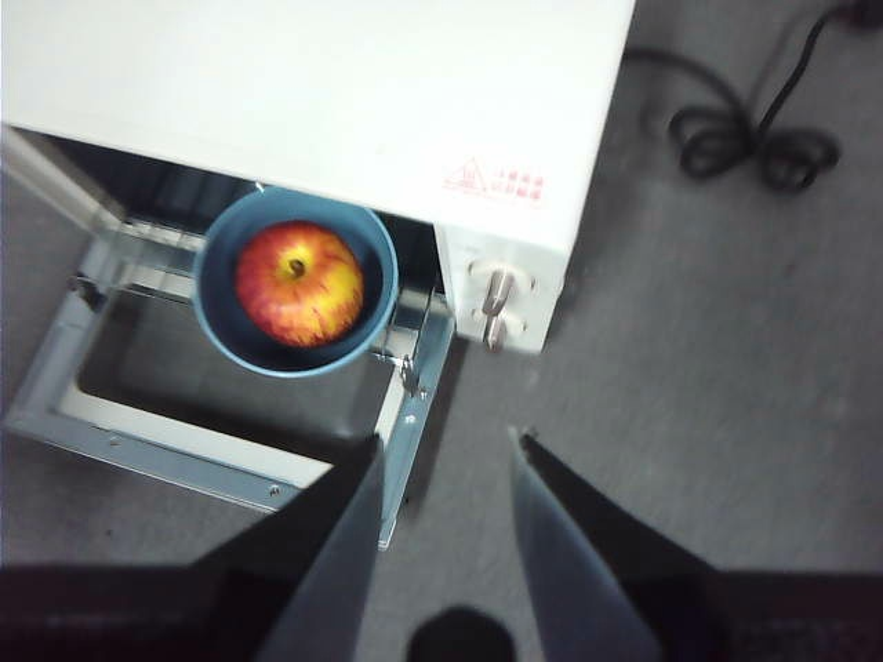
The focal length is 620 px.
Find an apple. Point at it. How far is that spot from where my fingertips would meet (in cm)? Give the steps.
Where the fingertips would meet: pixel (451, 448), depth ≈ 13.4 cm
Apple: pixel (298, 275), depth ≈ 35.5 cm
Ahead = object depth - fingertip depth = 35.5 - 13.4 = 22.1 cm
Right of the fingertips ≈ -8.8 cm
Down from the fingertips ≈ -5.7 cm
Total distance = sqrt(ahead^2 + right^2 + down^2) = sqrt(22.1^2 + (-8.8)^2 + (-5.7)^2) = 24.5 cm
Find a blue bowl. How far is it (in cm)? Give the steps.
Location: (225, 323)
Edges: (195, 262), (392, 309)
Size in the image = sqrt((392 - 195)^2 + (309 - 262)^2) = 203 px
True size ≈ 12.0 cm
Distance = focal length * true size / size in the image = 620 * 12.0 / 203 = 36.7 cm
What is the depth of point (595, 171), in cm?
53.1
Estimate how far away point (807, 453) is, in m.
0.45
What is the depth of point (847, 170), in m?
0.52
